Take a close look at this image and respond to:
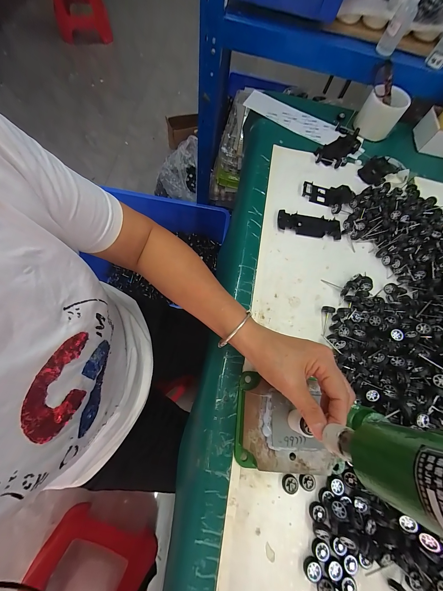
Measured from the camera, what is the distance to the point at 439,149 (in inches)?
21.47

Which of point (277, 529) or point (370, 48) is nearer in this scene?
point (277, 529)

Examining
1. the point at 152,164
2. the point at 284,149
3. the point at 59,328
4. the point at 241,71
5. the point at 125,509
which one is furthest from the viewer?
the point at 152,164

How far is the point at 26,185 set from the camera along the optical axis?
18.1 centimetres

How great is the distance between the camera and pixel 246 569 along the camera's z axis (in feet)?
0.872

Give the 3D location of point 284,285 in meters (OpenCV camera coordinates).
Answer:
(0.109, -0.018, 0.396)

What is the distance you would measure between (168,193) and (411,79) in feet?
3.052

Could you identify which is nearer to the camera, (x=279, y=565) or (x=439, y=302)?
(x=279, y=565)

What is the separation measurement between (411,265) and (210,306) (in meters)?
0.387

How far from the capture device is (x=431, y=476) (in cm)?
10.5

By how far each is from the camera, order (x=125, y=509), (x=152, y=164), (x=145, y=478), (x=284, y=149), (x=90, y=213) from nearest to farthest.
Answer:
(x=90, y=213)
(x=145, y=478)
(x=284, y=149)
(x=125, y=509)
(x=152, y=164)

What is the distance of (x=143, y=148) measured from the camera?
163.4 centimetres

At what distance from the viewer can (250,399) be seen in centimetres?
30.1

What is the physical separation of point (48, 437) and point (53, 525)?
104.1 centimetres

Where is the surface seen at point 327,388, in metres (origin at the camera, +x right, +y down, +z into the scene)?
(0.105, 0.091, 0.224)

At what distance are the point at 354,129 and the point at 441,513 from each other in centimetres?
70.3

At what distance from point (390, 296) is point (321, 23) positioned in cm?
59.4

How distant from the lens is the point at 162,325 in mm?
580

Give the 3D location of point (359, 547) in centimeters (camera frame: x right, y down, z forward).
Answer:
(16.6, 30.2, 27.4)

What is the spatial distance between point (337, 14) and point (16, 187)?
2.316ft

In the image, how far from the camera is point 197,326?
0.568m

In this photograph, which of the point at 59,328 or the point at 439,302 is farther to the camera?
the point at 439,302

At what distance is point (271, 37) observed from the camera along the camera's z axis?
50.6 cm
